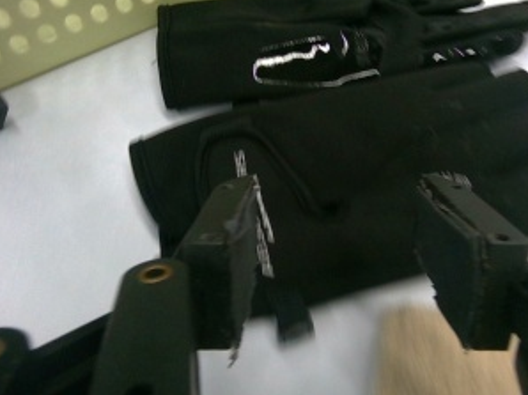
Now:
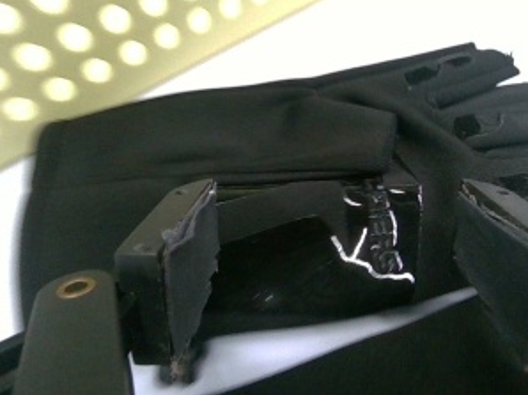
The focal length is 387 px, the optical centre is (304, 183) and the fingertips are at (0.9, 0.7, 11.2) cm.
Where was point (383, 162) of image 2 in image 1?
[364, 14]
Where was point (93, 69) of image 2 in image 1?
out of view
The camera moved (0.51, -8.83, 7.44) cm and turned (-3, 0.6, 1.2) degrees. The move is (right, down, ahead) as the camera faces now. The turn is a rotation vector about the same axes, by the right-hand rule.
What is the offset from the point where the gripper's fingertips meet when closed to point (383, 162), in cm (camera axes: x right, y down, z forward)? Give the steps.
Match in image 1: (364, 14)
Lens distortion: small
With the camera's turn undone = (364, 14) rotated by (3, -0.6, -1.2) degrees = (357, -12)
Disparity in y = -12 - 162 = -174 px
Pixels from centre = -12 - 183 = -195 px
Depth = (focal length × move down - pixels from centre × move ahead) / disparity = (387 × (-8.83) - (-195) × 7.44) / (-174) = (-3417.21 - (-1450.8)) / (-174) = -1966.41 / (-174) = 11.3 cm
Right of the camera = (x - centre x) × depth / focal length = (383 - 304) × 11.3 / 387 = 2.3 cm
Down from the camera = (y - centre y) × depth / focal length = (162 - 183) × 11.3 / 387 = -0.6 cm
From the fingertips = (right, down, depth) - fingertips = (2.3, -0.6, 11.3) - (0.9, 0.7, 11.2) = (1.4, -1.3, 0.1) cm
Between the fingers? maybe
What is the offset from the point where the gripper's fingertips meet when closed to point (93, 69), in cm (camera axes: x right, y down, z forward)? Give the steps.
Match in image 1: out of view, so can't triangulate
Depth ≈ 15.0 cm
Right of the camera = (x - centre x) × depth / focal length = (93 - 304) × 15.0 / 387 = -8.2 cm
Down from the camera = (y - centre y) × depth / focal length = (69 - 183) × 15.0 / 387 = -4.4 cm
From the fingertips = (right, down, depth) - fingertips = (-8.2, -4.4, 15.0) - (0.9, 0.7, 11.2) = (-9.1, -5.1, 3.8) cm
Between the fingers? no
